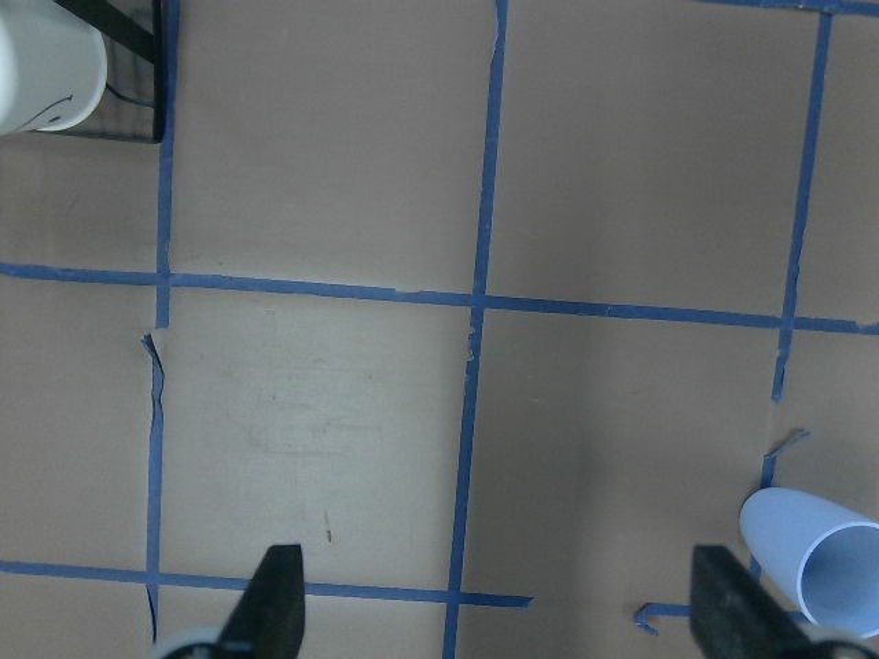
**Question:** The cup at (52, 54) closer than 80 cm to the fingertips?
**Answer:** Yep

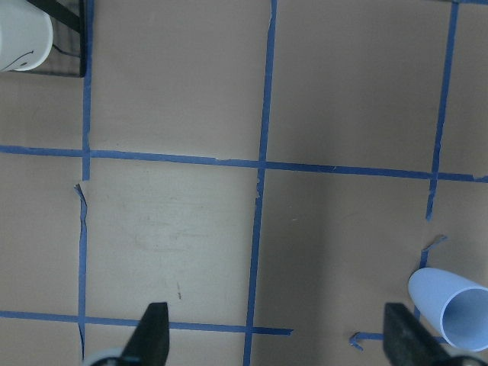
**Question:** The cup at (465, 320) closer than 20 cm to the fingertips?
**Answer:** Nope

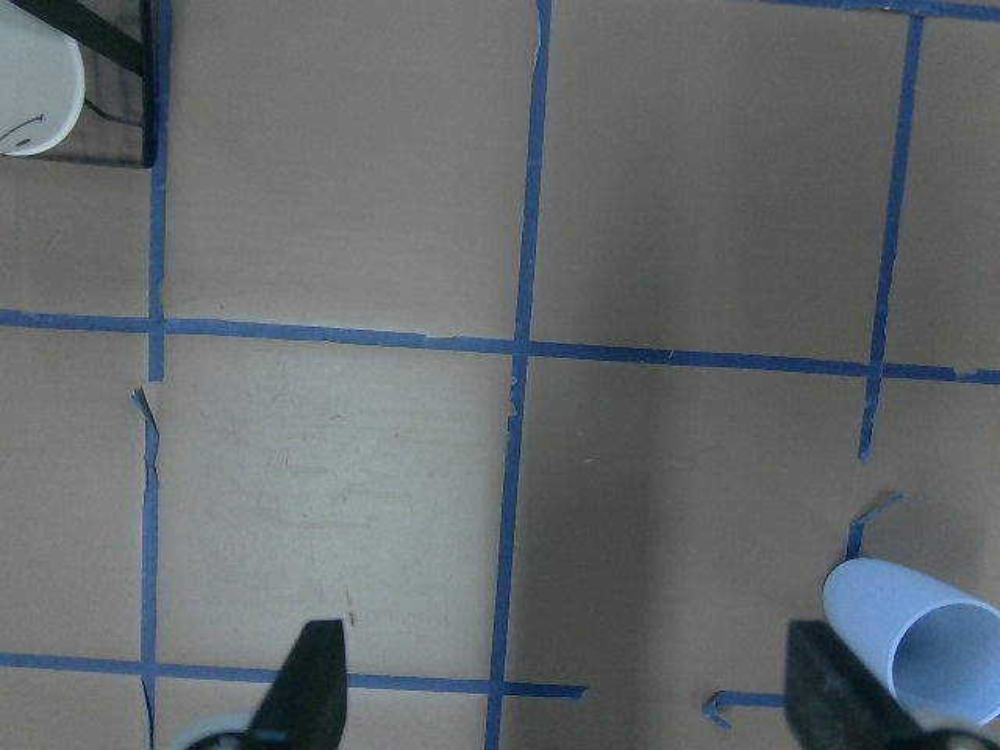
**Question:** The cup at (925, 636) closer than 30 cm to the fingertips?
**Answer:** Nope

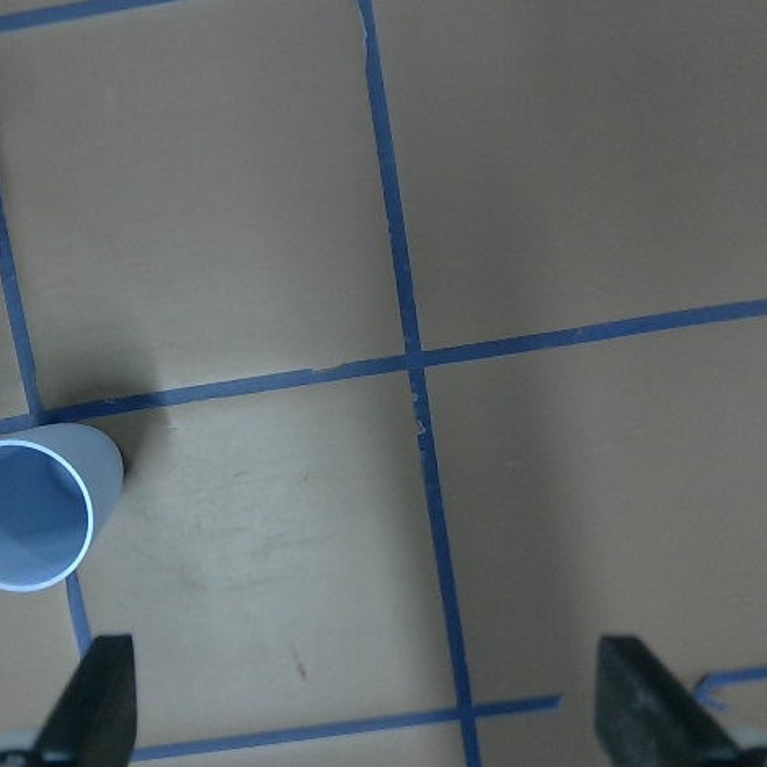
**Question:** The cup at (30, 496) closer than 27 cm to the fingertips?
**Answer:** Nope

